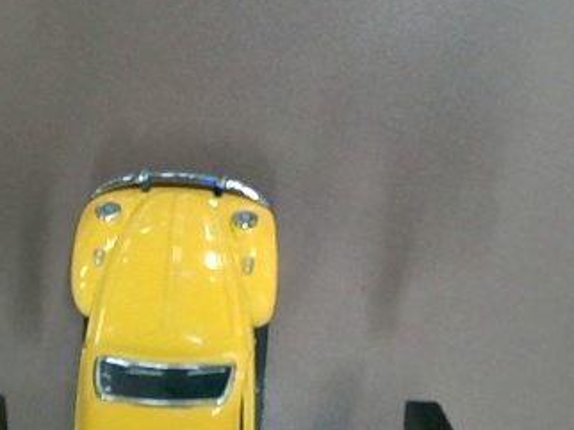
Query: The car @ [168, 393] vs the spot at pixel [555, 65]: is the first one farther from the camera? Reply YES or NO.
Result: NO
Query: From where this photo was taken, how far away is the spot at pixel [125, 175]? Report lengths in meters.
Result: Approximately 0.168 m.
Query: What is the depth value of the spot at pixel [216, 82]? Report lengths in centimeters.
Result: That's 16.7 cm.
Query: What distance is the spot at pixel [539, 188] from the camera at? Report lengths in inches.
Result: Somewhere near 7.0 in.
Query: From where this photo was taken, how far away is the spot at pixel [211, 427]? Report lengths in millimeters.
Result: Roughly 144 mm.
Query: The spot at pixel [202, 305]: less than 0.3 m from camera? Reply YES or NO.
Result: YES
